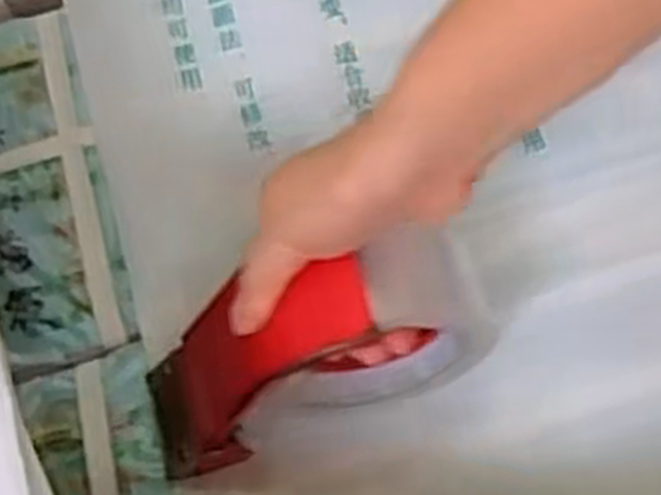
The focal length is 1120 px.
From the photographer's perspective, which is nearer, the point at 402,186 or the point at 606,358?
the point at 402,186

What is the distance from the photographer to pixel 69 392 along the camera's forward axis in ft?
1.857

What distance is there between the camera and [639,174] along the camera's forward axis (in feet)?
1.837

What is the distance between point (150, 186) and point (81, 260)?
0.052m

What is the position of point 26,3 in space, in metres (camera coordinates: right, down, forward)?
(-0.180, -0.145, 0.668)

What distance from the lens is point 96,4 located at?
0.637m

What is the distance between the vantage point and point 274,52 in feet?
2.004

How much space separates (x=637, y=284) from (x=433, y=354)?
4.40 inches

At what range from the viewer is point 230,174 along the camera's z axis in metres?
0.593

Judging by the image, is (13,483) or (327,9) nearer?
(13,483)

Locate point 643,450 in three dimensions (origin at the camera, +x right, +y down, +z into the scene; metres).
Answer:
(0.144, 0.094, 0.512)

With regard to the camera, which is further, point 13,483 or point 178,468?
point 178,468

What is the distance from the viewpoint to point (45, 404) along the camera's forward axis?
56.3cm

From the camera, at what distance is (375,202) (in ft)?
1.323

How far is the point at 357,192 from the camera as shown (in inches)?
15.78

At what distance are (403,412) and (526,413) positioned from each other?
5.8cm

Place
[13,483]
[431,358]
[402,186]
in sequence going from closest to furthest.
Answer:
[13,483] → [402,186] → [431,358]

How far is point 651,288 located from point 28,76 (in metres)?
0.358

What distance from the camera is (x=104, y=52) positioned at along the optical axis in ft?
2.056

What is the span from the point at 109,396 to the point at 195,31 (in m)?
0.204

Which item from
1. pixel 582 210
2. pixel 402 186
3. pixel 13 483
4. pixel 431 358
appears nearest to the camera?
pixel 13 483

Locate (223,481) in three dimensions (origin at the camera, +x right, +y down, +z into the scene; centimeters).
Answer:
(-5.0, 11.0, 53.4)

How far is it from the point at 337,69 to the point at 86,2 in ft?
0.502
